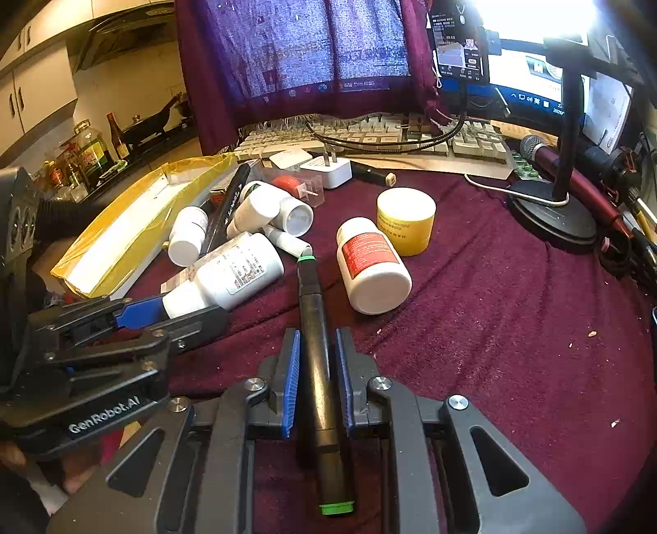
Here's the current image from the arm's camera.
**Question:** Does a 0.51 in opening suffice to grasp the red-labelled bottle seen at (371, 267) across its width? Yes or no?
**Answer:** No

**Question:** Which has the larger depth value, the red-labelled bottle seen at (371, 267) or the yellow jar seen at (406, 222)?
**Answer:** The yellow jar

